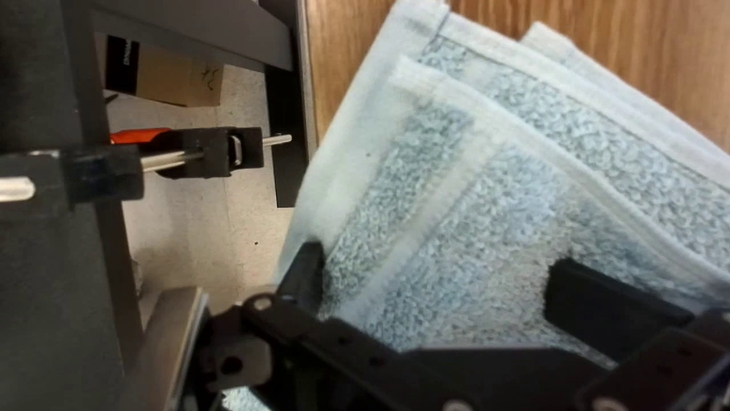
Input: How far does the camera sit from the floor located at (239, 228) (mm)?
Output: That's 875 millimeters.
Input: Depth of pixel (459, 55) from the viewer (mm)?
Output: About 138 millimeters.
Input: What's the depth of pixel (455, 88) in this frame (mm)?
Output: Close to 134 millimeters.
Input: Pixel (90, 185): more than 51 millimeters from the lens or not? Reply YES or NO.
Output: YES
